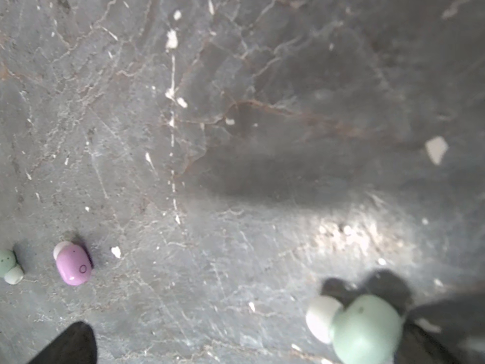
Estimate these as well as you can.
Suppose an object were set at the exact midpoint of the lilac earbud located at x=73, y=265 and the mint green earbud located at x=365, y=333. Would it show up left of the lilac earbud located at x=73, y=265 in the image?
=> No.
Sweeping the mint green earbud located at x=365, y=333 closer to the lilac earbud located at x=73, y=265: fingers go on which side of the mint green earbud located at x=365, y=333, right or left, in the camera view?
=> Right.
